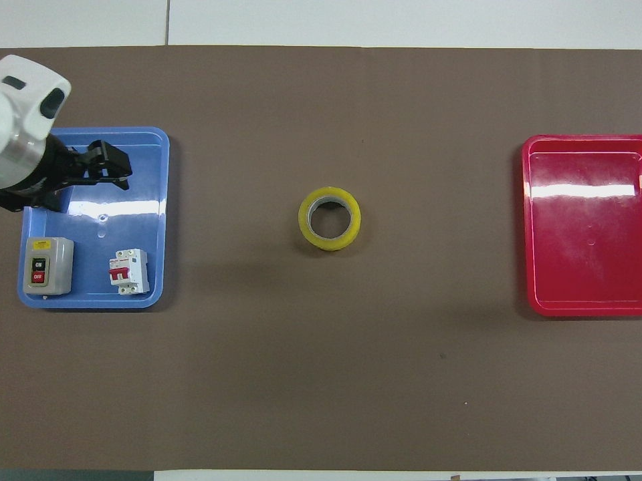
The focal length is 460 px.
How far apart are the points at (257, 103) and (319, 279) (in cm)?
36.1
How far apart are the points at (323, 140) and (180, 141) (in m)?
0.27
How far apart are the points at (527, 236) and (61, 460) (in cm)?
92.2
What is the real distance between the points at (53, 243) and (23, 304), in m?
0.13
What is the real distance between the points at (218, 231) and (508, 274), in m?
0.55
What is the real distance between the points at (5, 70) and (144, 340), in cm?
53.0
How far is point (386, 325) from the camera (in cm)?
84.1
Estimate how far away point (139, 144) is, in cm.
86.9
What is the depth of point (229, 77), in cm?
88.8
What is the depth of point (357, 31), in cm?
91.1
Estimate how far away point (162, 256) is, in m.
0.82
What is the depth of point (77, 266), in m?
0.85
